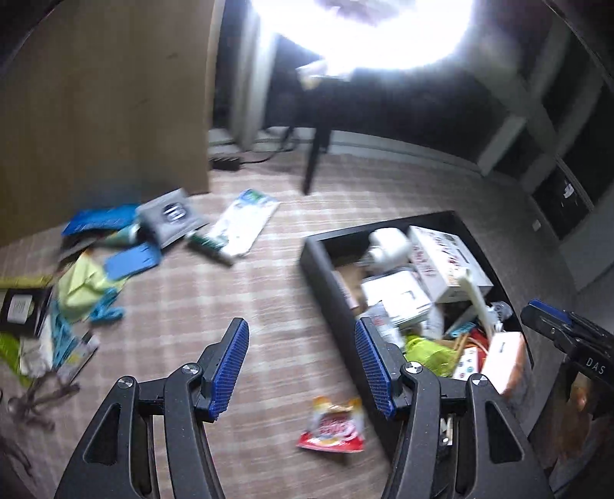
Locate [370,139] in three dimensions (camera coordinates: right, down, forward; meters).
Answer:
(0.154, -0.276, 0.478)

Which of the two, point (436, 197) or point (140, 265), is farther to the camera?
point (436, 197)

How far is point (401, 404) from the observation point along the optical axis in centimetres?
6.2

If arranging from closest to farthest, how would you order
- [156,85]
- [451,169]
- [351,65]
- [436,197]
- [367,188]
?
[156,85] → [351,65] → [367,188] → [436,197] → [451,169]

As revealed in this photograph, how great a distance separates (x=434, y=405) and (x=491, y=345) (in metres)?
0.238

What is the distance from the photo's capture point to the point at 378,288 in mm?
247

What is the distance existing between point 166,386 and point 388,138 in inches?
24.40

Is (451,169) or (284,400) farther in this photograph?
(451,169)

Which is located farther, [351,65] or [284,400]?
[351,65]

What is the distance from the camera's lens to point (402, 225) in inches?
11.92

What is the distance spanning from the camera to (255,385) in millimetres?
197

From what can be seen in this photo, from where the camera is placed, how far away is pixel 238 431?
16.8 centimetres

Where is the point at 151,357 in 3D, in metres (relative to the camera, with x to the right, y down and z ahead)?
(-0.151, 0.097, 0.182)

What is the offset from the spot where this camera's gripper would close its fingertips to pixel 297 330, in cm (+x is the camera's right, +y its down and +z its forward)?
(-0.6, 3.9, 10.6)

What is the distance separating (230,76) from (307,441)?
0.489 meters

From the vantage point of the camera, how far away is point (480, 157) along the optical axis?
64.6 cm

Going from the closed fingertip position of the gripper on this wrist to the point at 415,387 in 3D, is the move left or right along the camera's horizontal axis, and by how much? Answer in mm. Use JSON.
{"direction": "right", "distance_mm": 38}

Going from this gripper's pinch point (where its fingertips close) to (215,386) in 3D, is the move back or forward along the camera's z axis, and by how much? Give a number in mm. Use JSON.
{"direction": "back", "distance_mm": 63}

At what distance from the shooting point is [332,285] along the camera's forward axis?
22.4cm

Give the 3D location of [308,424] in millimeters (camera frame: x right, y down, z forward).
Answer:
(5, 158, 186)

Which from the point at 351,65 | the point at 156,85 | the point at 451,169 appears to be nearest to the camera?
the point at 156,85

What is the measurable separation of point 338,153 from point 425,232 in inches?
9.46

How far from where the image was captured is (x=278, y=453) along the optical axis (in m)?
0.164

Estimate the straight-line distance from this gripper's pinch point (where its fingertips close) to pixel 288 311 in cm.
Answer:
11.8

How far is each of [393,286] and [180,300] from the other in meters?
0.231

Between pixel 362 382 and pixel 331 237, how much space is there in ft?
0.512

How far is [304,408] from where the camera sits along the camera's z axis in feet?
0.639
